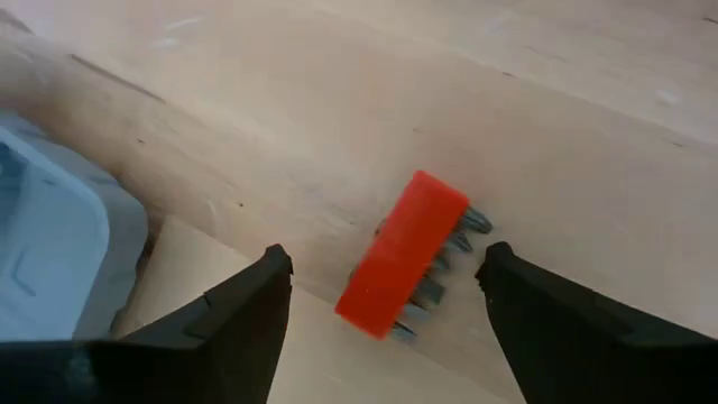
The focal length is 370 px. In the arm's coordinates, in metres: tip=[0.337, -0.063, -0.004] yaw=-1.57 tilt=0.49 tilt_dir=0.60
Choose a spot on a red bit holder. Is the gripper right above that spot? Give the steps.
Red bit holder: at (406, 267)
Spot straight below the gripper: (391, 265)
Error right in the image ≈ 0.006 m
Error up in the image ≈ 0.000 m
Image right, in the arm's axes = (cos(yaw), sin(yaw)) = (cos(-1.57), sin(-1.57)) = (0.001, -1.000)
Image up, in the arm's axes = (-sin(yaw), cos(yaw)) = (1.000, 0.001)
Move = error right × image right + error up × image up = 0.006 × (0.001, -1.000) + 0.000 × (1.000, 0.001) = (0.000, -0.006) m
New position = tip + move = (0.337, -0.063) + (0.000, -0.006) = (0.337, -0.069) m
Length of the move = √(0.000² + (-0.006)²) = 0.006 m
Lined up (within 0.02 m)? 0.006 < 0.02, so yes
